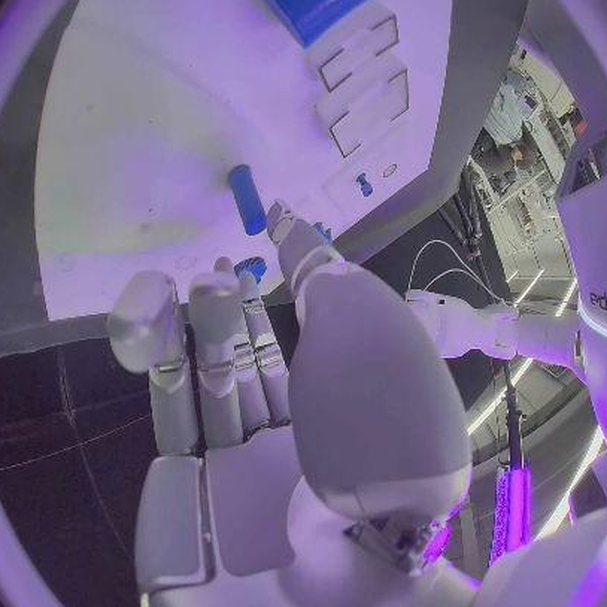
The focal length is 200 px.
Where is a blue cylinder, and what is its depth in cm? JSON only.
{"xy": [245, 193], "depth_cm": 11.9}
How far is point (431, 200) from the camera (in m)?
0.47
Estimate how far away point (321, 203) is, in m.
0.23
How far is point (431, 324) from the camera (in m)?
0.36
